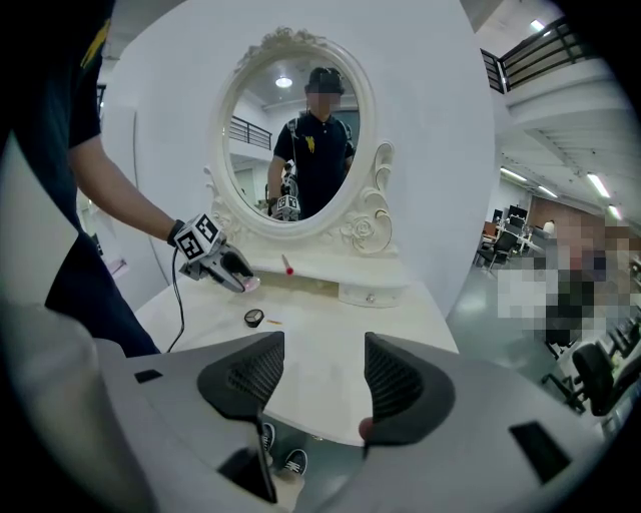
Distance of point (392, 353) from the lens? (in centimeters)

About 6.5 cm from the camera.

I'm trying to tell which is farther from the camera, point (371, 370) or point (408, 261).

Point (408, 261) is deeper.

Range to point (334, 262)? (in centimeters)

It's about 44.3 cm away.

